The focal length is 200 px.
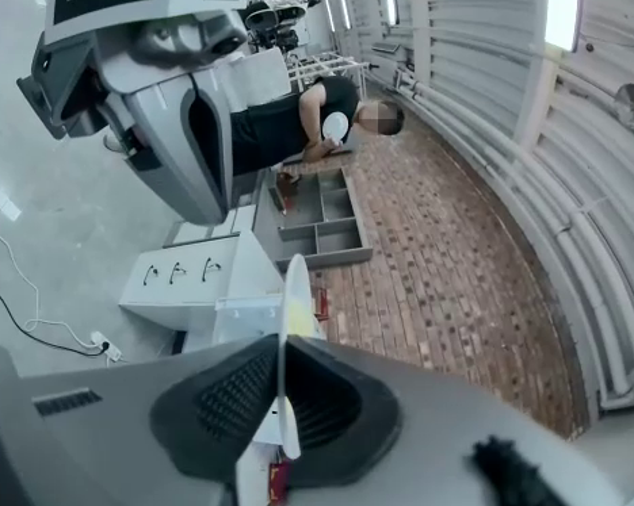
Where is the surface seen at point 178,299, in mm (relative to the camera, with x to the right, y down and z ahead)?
(-552, 201, 706)

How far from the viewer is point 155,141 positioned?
0.232 ft

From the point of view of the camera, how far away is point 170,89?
0.231ft

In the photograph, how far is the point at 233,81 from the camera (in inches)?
51.55

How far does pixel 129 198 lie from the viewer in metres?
0.819

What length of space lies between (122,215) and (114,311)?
50.9 centimetres

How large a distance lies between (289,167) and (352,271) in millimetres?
1297

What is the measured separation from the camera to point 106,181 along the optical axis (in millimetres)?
673

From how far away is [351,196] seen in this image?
55.80 inches

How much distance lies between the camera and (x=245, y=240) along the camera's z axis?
0.804m

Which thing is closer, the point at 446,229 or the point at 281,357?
the point at 281,357

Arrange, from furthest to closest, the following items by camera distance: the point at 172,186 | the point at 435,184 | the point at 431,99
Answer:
the point at 431,99 > the point at 435,184 > the point at 172,186

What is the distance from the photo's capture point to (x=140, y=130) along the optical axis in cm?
6.7

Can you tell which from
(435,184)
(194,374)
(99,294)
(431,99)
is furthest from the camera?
(431,99)

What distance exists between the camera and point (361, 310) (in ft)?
3.717

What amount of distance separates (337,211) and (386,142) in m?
1.156

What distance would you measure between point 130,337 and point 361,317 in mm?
1238

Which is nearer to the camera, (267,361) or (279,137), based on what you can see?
(267,361)

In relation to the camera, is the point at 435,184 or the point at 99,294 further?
the point at 435,184

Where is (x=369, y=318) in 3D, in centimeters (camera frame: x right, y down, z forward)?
(28.6, 35.7, 110.3)

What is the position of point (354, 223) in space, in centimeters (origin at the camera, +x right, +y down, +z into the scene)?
(25.0, -19.1, 135.7)

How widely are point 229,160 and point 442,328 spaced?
1.228m

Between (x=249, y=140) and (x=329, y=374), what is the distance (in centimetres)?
110.3
